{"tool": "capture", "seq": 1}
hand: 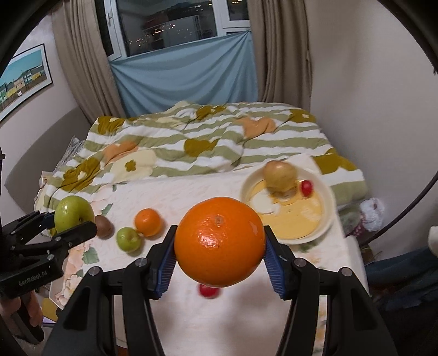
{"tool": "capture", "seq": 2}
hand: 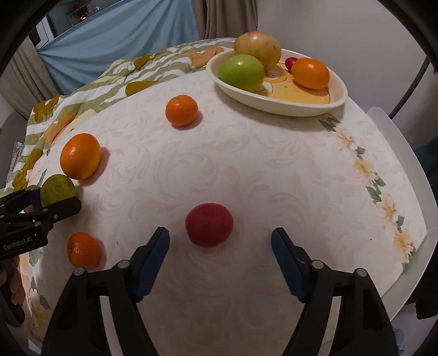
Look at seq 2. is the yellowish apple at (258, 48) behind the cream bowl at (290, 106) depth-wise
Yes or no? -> Yes
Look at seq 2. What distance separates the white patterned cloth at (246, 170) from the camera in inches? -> Approximately 5.8 inches
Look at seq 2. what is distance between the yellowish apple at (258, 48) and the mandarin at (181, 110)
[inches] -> Approximately 5.6 inches
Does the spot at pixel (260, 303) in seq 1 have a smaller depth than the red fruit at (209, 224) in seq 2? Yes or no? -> No
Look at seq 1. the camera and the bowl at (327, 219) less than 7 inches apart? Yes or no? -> No
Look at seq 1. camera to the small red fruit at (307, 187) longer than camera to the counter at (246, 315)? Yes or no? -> Yes
